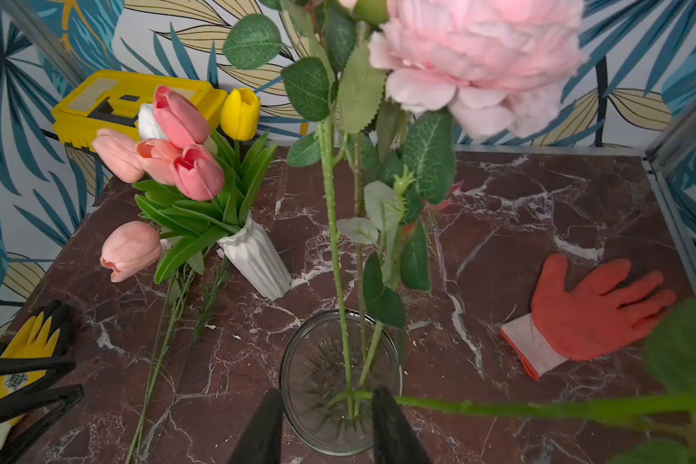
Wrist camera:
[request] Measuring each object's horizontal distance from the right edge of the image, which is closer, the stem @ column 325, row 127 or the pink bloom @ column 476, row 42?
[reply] the pink bloom
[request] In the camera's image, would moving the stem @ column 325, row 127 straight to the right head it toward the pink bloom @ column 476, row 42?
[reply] yes
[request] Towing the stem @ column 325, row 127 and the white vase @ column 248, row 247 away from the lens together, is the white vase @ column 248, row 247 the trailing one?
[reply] no
